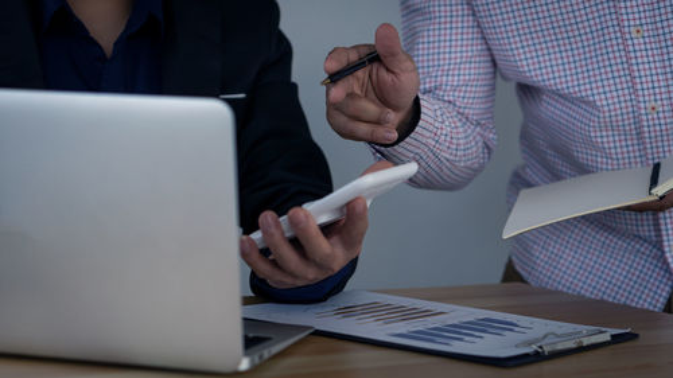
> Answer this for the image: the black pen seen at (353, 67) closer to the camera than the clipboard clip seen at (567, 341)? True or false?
false
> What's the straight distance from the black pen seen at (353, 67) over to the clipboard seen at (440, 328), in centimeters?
about 27.8 cm
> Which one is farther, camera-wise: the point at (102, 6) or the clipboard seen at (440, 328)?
the point at (102, 6)
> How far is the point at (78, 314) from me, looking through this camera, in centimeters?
about 84.8 cm
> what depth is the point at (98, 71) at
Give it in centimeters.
about 137.1 cm
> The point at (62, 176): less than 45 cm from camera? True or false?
false
